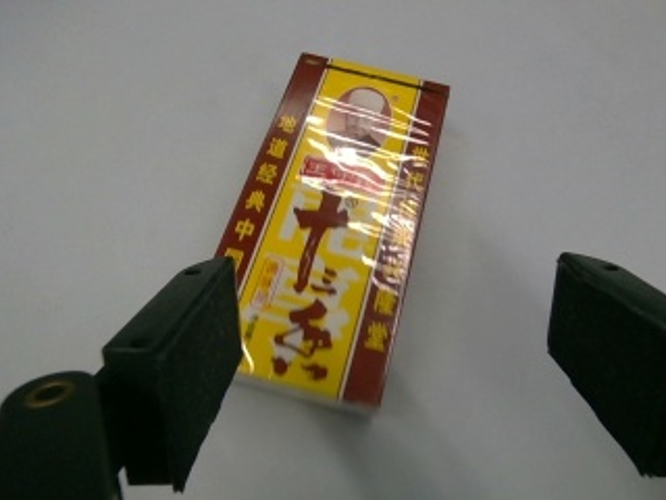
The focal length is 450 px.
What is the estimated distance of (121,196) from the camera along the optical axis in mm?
177

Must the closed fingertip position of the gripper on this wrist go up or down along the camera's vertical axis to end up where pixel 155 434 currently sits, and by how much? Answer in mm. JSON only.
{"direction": "down", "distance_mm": 20}

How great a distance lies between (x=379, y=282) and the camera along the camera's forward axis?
13.6cm

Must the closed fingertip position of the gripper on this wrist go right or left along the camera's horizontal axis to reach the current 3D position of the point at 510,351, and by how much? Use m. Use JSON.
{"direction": "right", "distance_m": 0.047}

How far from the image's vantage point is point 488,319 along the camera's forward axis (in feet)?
0.518

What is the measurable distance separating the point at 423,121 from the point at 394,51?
0.067 m

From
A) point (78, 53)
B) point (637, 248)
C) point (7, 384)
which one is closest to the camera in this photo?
point (7, 384)

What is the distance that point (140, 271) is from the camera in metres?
0.165

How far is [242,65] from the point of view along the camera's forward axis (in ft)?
0.668

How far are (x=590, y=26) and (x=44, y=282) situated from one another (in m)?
0.267

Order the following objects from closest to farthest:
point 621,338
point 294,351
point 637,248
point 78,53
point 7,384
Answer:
point 621,338, point 294,351, point 7,384, point 637,248, point 78,53

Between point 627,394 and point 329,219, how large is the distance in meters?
0.094

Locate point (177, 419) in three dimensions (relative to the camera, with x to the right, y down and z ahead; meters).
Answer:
(-0.023, 0.025, 0.069)

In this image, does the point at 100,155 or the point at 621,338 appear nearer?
the point at 621,338

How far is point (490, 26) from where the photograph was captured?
0.217m

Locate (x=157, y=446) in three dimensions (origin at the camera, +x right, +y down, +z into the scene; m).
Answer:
(-0.025, 0.028, 0.067)

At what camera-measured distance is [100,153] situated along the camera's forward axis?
0.185 metres

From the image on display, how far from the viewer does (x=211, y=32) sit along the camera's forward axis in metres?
0.211

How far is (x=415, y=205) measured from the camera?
147mm

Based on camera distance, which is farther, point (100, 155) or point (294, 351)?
point (100, 155)

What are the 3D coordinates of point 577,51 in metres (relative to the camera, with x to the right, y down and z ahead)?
(0.119, -0.097, 0.212)

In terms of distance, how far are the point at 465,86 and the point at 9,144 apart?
0.191 metres

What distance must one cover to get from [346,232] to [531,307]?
7.4cm

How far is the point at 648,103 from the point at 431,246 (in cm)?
13.1

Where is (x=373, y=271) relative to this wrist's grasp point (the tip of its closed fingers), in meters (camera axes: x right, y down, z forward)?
(-0.002, 0.000, 0.026)

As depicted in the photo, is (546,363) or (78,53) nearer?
(546,363)

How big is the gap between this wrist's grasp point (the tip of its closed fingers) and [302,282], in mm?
34
